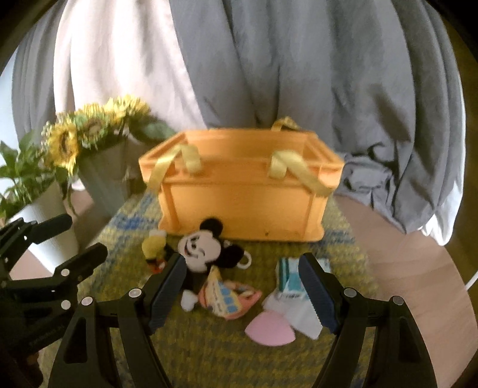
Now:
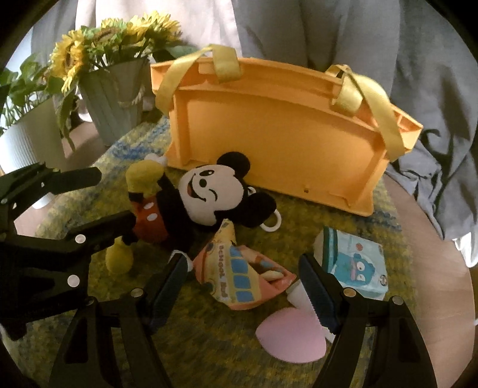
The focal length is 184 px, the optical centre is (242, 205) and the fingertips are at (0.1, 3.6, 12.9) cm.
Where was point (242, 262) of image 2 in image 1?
[226, 289]
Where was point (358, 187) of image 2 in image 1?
[304, 223]
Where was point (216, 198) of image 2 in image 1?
[204, 254]
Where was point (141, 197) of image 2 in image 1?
[155, 261]
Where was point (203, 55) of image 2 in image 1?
[176, 156]
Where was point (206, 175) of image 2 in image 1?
[195, 240]
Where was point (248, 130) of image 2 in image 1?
[216, 201]
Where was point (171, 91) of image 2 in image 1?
[158, 182]
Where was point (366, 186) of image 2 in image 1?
[308, 221]
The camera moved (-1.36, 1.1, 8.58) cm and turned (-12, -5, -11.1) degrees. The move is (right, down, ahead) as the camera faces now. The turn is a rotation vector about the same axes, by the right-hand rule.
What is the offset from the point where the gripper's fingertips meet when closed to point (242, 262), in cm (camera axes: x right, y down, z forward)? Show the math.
In image 1: (226, 289)
Lens distortion: too large to triangulate
Depth ≈ 10.9 cm
Right of the camera = (x - centre x) × depth / focal length = (242 - 242) × 10.9 / 184 = 0.0 cm
Down from the camera = (y - centre y) × depth / focal length = (262 - 205) × 10.9 / 184 = 3.4 cm
From the fingertips = (right, down, depth) - fingertips = (0.0, 3.4, 10.9) - (0.1, 3.6, 12.9) = (-0.1, -0.2, -2.0) cm
Between the fingers? yes
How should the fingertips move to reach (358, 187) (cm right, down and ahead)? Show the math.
In image 1: (304, 223)
Lens distortion: too large to triangulate
Depth ≈ 18.0 cm
Right of the camera ≈ 13.3 cm
Down from the camera ≈ -2.0 cm
From the fingertips = (right, down, depth) - fingertips = (13.3, -2.0, 18.0) - (0.1, 3.6, 12.9) = (13.2, -5.6, 5.1) cm
Between the fingers? no
